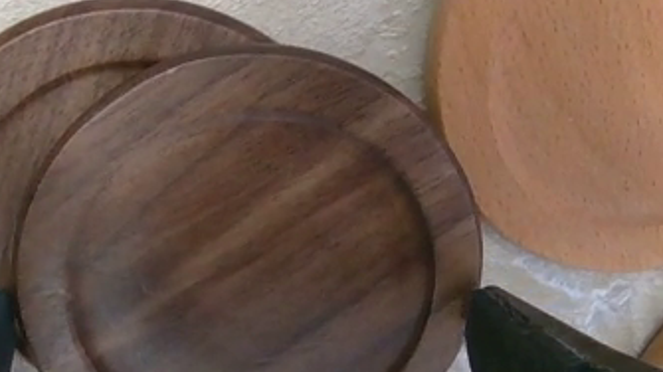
Query: Would a gripper starting at the right edge of the image have less or more risk of hitting the round mid-brown wooden coaster at [648, 62] than one at the left edge?
Result: More.
Query: If the robot turned its wrist camera as little as possible so that the round mid-brown wooden coaster at [648, 62] ended up dead centre, would it turn left or right?
Result: Right.
